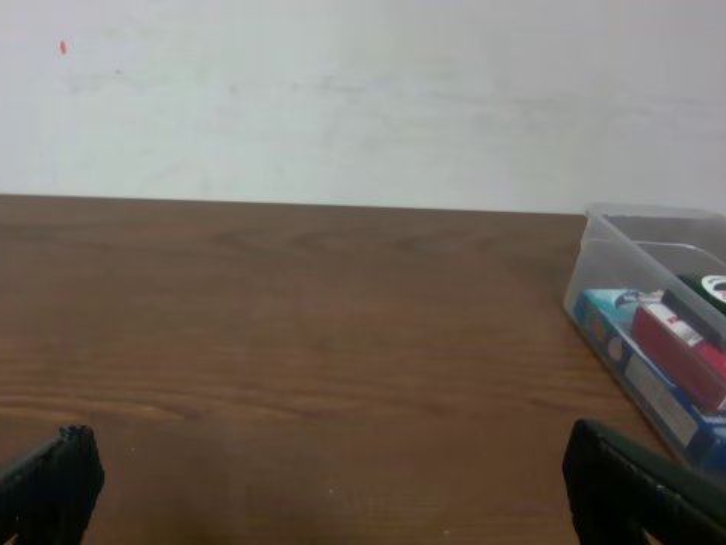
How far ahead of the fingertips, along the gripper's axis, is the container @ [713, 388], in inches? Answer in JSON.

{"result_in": 6.7}

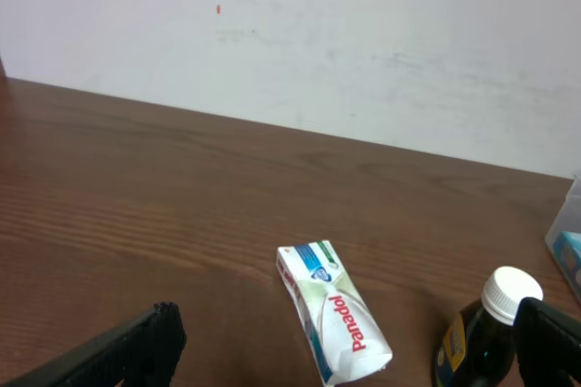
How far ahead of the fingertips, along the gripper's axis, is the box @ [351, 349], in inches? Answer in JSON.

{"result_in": 3.9}

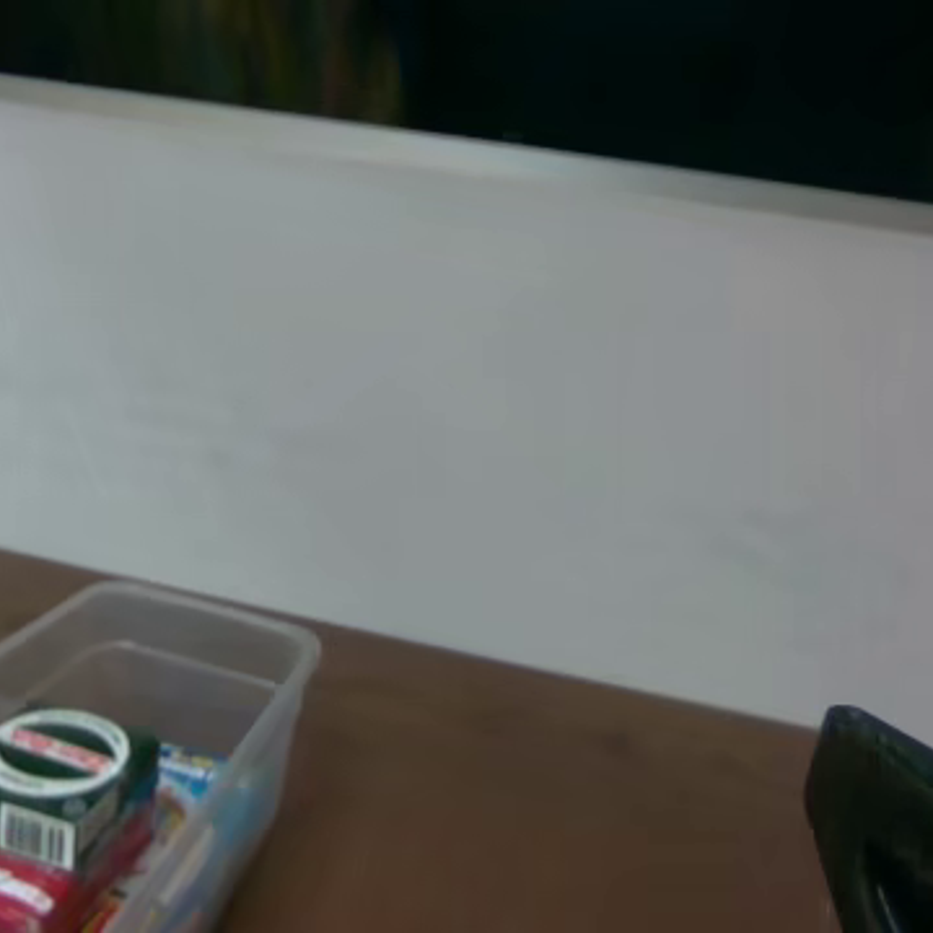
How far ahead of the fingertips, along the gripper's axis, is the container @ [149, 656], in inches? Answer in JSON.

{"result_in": 11.3}

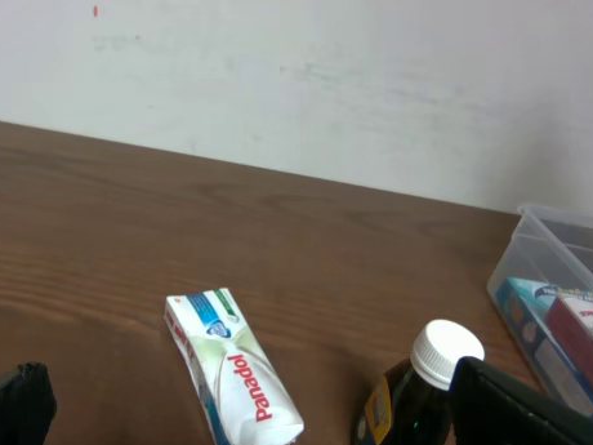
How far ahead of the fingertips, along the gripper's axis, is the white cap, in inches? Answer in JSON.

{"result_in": 3.6}

